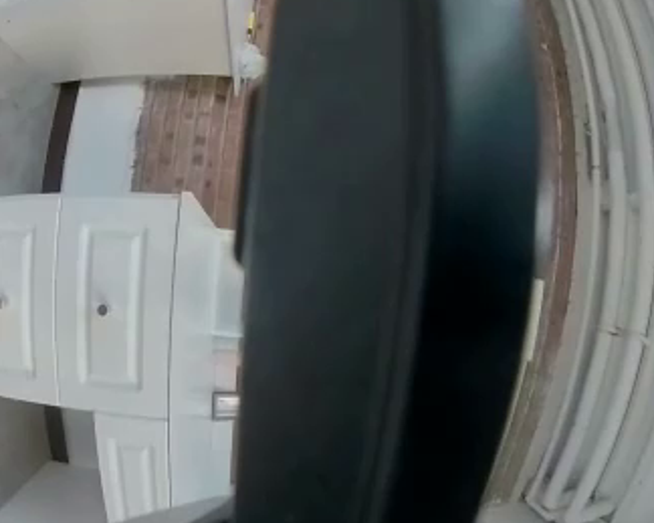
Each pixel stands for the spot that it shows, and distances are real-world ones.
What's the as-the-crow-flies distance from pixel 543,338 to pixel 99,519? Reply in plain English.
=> Roughly 2.021 m.
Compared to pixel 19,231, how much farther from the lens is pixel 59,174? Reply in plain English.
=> 0.513 m farther.
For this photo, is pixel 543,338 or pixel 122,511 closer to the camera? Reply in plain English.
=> Pretty sure it's pixel 122,511.
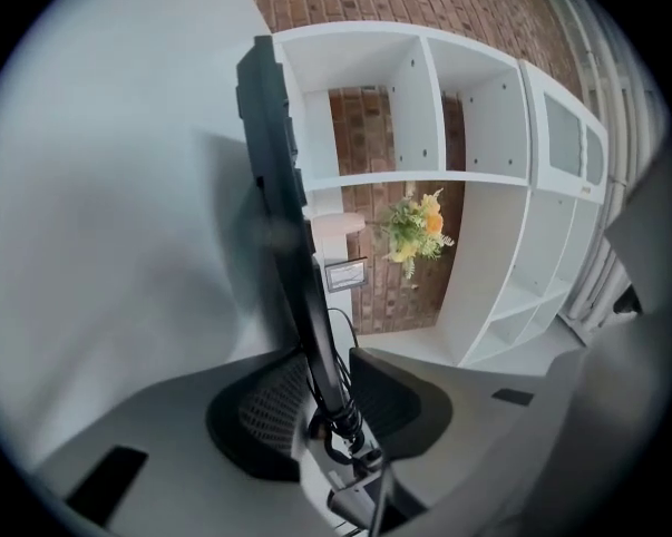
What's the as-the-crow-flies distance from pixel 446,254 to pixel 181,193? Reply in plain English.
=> Roughly 0.790 m.
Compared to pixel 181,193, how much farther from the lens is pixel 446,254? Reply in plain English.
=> 0.577 m farther.
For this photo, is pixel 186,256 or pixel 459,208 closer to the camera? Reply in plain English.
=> Pretty sure it's pixel 186,256.
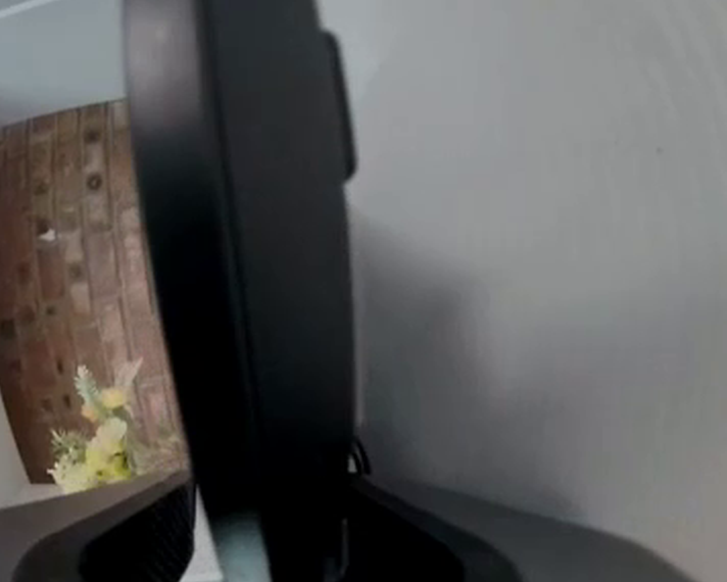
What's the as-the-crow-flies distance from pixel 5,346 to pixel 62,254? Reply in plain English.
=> Roughly 0.223 m.
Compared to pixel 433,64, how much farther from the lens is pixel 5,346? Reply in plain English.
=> 0.226 m farther.
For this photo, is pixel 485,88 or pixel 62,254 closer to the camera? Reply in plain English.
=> Pretty sure it's pixel 485,88.
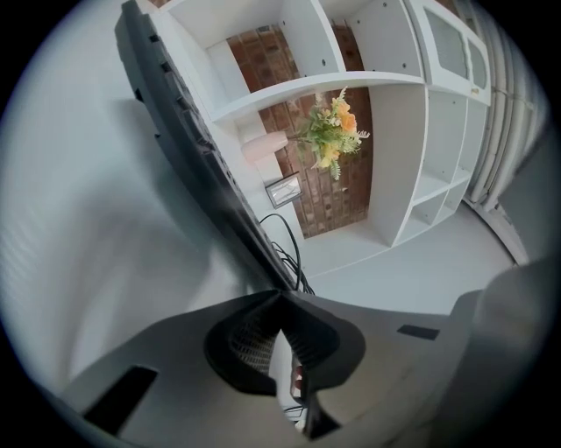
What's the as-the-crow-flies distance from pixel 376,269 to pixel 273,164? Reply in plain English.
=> Roughly 0.650 m.
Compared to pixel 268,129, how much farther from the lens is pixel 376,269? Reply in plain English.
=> 0.084 m farther.
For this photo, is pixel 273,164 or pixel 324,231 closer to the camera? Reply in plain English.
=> Pretty sure it's pixel 273,164.
